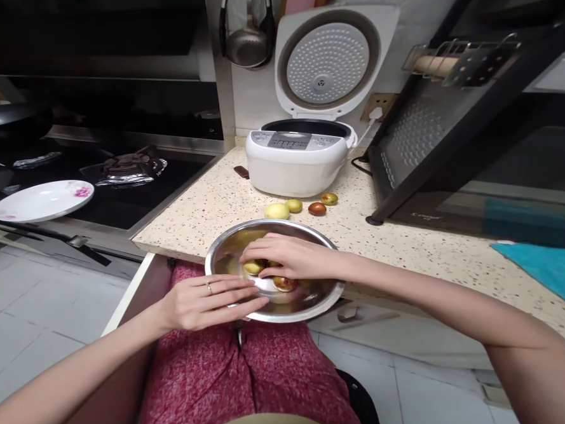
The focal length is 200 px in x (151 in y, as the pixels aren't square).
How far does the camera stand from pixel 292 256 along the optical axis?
0.262 meters

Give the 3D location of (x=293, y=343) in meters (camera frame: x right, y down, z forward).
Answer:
(0.018, 0.356, 0.417)

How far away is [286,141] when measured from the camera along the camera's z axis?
385 mm

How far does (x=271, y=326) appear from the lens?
1.422 ft

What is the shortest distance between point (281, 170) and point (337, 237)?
0.697 ft

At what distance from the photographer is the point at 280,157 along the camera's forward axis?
0.377m

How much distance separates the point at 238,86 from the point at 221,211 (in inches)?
20.90

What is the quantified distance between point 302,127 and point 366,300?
0.501 metres

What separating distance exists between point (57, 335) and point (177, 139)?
137.3cm

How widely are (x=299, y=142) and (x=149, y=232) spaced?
381 mm

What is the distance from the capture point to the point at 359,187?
58.6cm

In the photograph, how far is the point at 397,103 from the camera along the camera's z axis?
0.570 meters

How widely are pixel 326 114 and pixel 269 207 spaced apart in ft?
1.282

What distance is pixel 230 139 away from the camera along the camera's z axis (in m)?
0.668

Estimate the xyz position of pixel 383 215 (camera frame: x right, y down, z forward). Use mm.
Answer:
(201, 10, 448)

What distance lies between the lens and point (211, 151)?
31.98 inches

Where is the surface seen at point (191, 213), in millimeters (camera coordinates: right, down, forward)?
(-209, 3, 431)

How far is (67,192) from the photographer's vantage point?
0.433m
